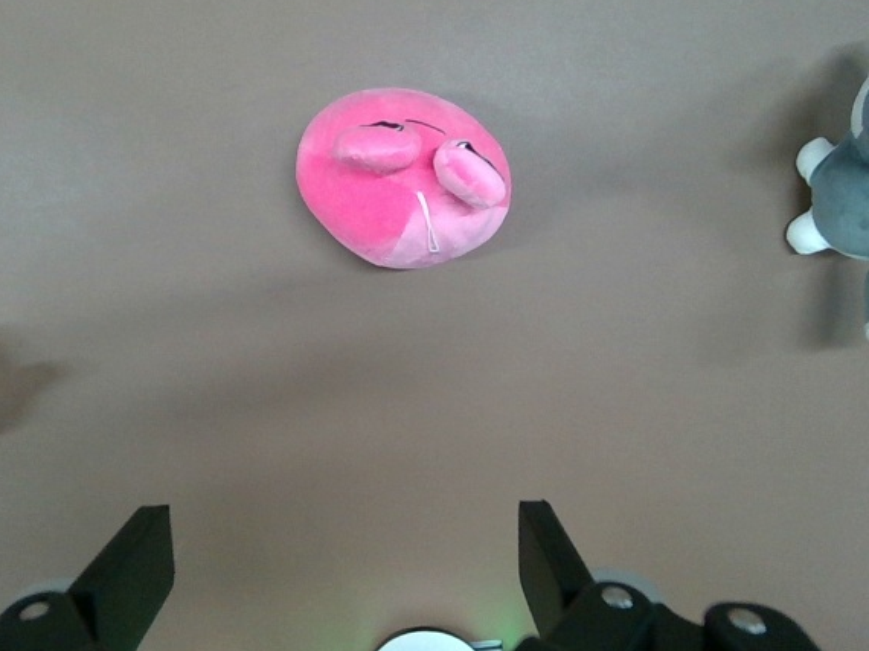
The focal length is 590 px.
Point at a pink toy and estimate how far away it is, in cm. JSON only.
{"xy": [403, 176], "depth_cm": 44.2}
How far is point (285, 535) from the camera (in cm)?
68.3
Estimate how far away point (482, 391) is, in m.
0.637
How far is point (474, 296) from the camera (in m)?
0.616
